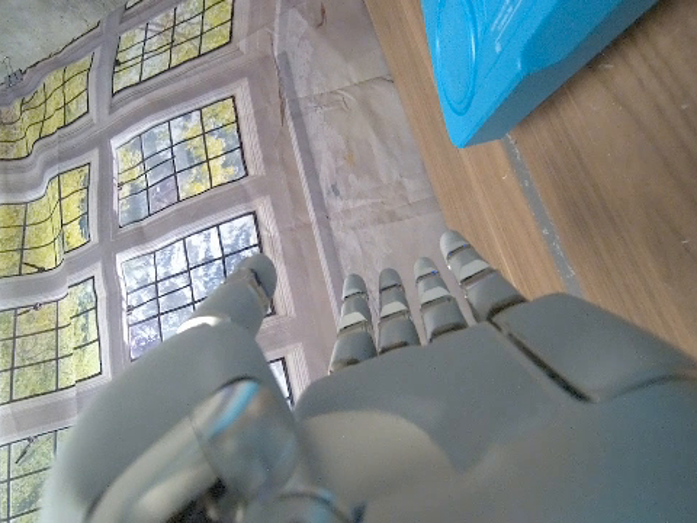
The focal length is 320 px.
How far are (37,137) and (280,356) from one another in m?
0.752

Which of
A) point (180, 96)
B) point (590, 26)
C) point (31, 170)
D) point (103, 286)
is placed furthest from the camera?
point (31, 170)

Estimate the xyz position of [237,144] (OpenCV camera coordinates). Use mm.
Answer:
(-202, -194, 592)

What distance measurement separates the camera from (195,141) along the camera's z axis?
0.611 m

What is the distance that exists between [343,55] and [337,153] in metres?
0.184

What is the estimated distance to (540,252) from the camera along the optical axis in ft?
0.861

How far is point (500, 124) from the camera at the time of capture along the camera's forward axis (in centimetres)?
19.2

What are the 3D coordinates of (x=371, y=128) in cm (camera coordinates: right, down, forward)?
(3.9, -21.3, 57.1)

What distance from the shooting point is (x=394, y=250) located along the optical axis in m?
0.514

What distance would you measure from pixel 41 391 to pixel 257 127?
599 mm

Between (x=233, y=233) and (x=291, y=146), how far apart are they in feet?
0.570

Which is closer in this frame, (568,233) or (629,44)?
(629,44)

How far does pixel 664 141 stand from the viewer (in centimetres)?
13.8

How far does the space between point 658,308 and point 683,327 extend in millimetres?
13

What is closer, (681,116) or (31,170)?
(681,116)

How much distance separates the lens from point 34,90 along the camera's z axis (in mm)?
779

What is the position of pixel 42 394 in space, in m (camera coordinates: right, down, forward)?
(-0.563, 0.225, 0.590)

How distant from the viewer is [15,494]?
1.776 feet

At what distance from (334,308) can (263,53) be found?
47.9cm

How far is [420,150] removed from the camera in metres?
0.538

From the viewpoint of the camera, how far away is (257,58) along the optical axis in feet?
2.079

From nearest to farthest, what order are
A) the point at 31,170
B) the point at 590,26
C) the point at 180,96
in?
1. the point at 590,26
2. the point at 180,96
3. the point at 31,170

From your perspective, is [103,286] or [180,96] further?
[180,96]
